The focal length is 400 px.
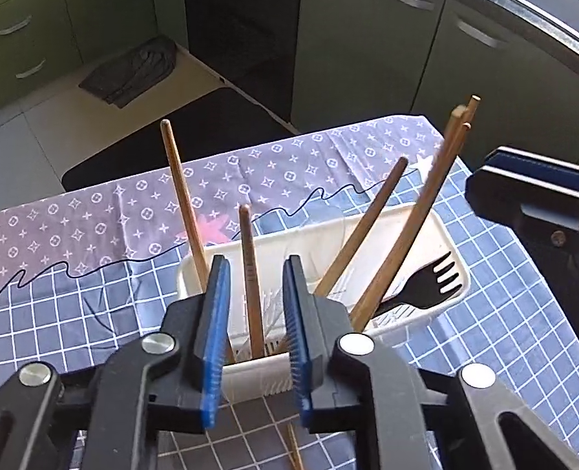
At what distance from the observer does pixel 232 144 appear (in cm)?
138.0

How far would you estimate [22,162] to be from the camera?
1286 millimetres

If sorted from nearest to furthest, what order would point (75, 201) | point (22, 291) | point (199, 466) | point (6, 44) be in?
point (199, 466) → point (22, 291) → point (75, 201) → point (6, 44)

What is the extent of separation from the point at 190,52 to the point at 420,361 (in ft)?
5.228

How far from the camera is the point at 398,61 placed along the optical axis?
84.8 cm

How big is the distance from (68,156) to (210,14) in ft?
2.507

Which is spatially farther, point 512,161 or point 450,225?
point 450,225

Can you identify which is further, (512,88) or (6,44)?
(6,44)

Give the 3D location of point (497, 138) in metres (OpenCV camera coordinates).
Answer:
(0.463, -0.194, 0.775)

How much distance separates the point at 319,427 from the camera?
0.236ft

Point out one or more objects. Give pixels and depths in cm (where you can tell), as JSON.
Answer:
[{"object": "black fork", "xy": [426, 279], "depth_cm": 21.1}, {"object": "brown chopstick", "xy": [252, 285]}, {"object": "white basket", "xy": [442, 240], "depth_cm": 21.1}]

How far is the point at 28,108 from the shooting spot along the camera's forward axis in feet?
4.690

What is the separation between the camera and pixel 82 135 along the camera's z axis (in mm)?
1382

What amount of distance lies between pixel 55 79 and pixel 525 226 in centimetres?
184.4

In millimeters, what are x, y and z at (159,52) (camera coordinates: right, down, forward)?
(-616, -857, 1672)

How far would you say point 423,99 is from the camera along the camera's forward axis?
0.867m

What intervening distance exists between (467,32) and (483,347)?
2.027 ft

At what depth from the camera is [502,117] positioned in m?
0.731
